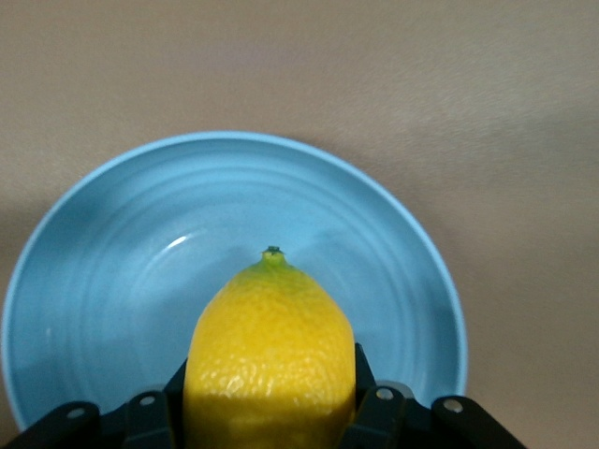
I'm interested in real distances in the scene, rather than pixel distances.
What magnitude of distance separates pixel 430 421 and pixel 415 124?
4.67 inches

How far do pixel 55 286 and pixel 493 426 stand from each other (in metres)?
0.174

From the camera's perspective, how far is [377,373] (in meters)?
0.168

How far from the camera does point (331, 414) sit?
0.101m

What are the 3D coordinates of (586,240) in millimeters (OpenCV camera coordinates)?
(133, 7, 168)

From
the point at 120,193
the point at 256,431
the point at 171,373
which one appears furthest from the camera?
the point at 171,373

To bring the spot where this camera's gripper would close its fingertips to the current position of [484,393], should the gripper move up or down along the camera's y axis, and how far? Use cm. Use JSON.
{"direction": "down", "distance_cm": 2.5}

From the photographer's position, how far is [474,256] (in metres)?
0.171

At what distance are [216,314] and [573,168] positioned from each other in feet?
0.550

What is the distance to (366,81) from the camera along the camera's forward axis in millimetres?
160

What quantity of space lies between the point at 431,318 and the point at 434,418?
5.6 cm

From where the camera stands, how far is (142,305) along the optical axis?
17.0 centimetres

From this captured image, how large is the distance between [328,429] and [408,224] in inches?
3.26

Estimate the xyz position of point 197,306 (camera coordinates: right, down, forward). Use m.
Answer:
(-0.049, 0.038, 0.171)

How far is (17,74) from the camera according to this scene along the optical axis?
0.164 meters

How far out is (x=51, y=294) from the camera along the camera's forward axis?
15.9 centimetres

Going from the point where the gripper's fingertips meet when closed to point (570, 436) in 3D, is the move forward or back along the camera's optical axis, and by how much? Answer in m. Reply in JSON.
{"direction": "forward", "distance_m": 0.019}

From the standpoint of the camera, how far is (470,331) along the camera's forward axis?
176 mm

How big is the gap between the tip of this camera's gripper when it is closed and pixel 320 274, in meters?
0.042

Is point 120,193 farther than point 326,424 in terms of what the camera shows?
Yes

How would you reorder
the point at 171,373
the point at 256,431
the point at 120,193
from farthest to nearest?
the point at 171,373 > the point at 120,193 > the point at 256,431

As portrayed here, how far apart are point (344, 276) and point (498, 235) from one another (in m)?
0.075

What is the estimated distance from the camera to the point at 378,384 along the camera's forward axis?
0.122 meters

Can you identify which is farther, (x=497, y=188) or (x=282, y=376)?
(x=497, y=188)

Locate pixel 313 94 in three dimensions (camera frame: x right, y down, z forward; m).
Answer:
(0.005, -0.059, 0.162)

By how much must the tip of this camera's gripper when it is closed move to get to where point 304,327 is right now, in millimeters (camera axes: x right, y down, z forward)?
(12, -29, -56)
